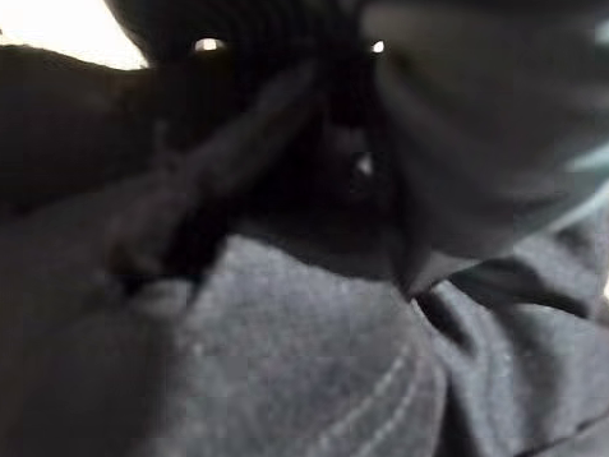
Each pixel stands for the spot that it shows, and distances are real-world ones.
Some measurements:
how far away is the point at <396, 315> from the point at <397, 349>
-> 0.2 in.
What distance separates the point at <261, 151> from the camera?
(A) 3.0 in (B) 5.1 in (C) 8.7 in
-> A
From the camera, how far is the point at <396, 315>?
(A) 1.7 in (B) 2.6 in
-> B
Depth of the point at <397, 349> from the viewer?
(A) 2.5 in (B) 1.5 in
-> A
